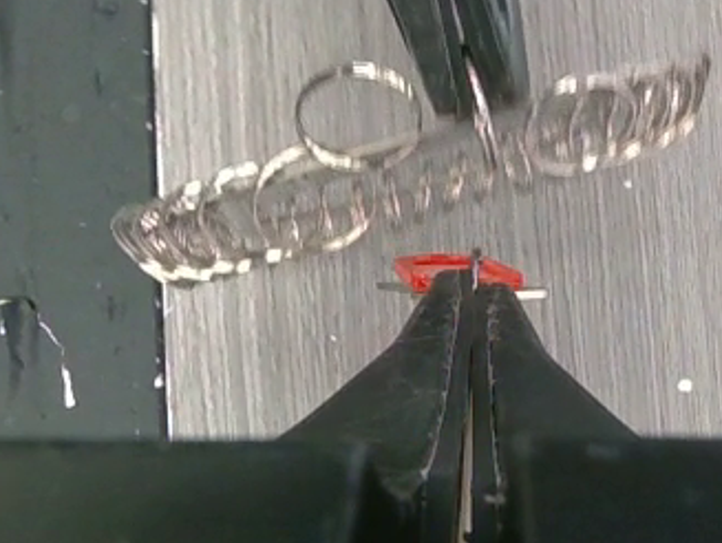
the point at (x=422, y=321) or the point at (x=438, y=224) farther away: The point at (x=438, y=224)
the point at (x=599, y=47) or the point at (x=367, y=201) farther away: The point at (x=599, y=47)
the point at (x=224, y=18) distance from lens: 31.2 cm
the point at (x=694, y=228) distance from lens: 32.1 cm
